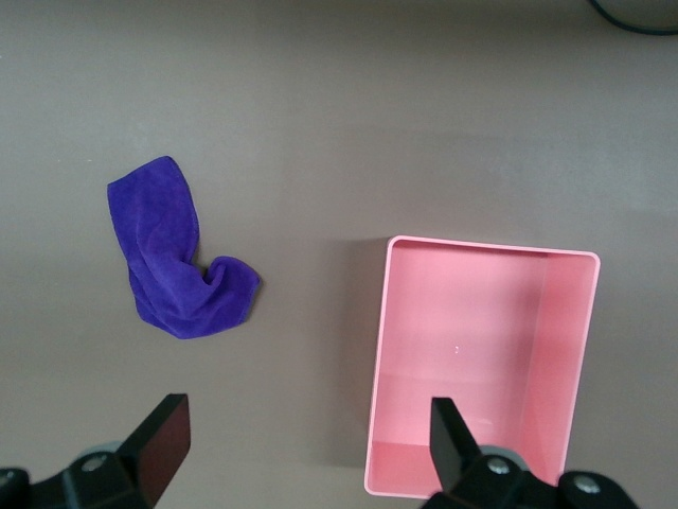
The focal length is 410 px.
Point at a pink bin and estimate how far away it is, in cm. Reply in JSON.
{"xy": [483, 328], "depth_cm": 57.3}
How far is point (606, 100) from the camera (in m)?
0.532
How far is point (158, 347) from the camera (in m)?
0.585
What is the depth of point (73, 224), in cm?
56.1
